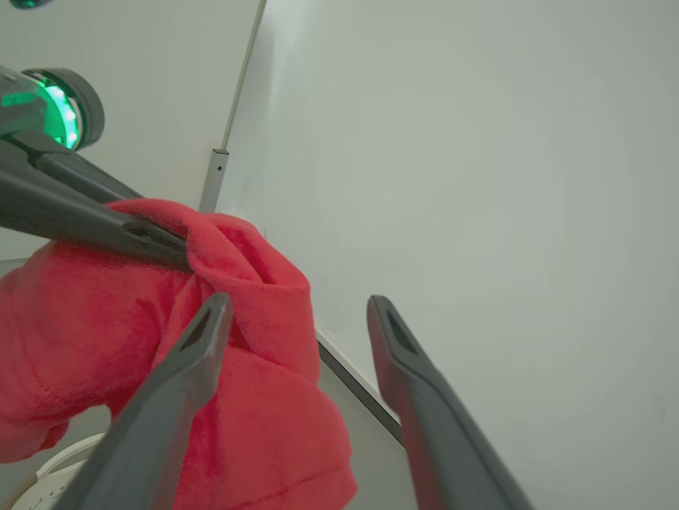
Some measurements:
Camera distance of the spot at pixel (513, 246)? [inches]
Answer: 18.6 inches
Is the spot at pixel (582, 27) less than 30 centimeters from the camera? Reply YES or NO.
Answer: NO
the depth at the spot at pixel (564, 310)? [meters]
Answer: 0.442 meters
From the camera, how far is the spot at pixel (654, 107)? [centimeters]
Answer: 37.9 centimeters
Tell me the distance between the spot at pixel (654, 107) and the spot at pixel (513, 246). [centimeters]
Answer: 19.3 centimeters
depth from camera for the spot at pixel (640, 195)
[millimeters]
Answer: 392 millimeters
